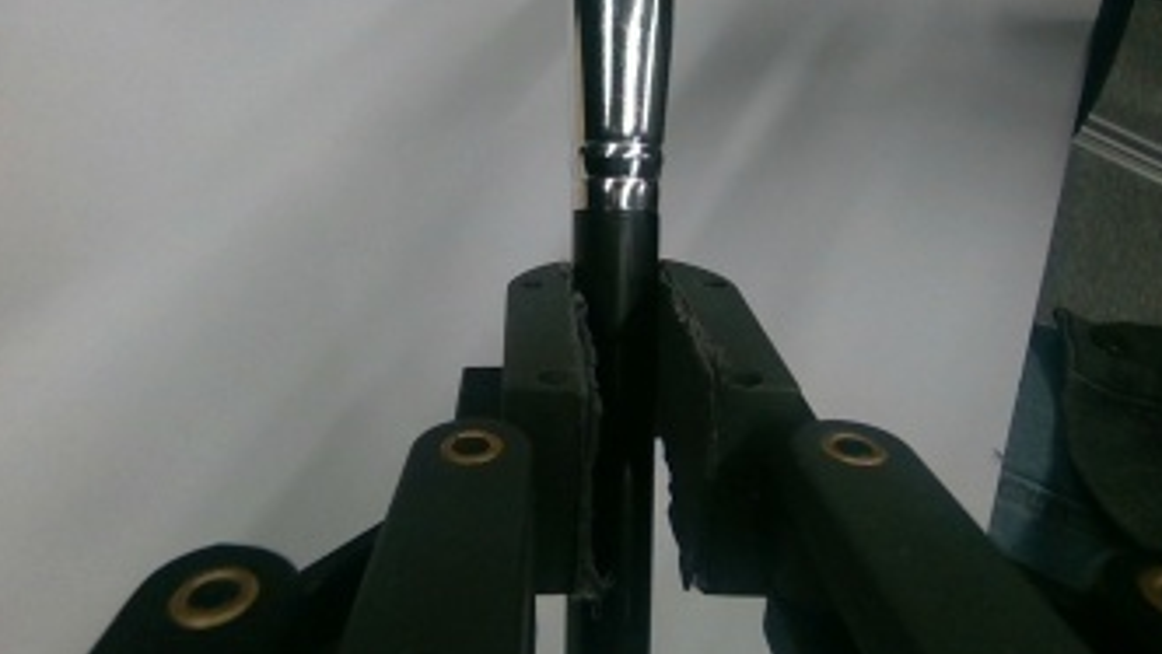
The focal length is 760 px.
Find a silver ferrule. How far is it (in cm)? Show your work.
Pixel: (635, 50)
Edge pixels: (574, 33), (668, 38)
Size in pixels = sqrt((668 - 574)^2 + (38 - 33)^2) = 94 px
True size ≈ 1.1 cm
Distance = focal length * true size / size in pixels = 760 * 1.1 / 94 = 8.9 cm
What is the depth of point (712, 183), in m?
0.246
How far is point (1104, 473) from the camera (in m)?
0.286
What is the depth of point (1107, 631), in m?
0.054
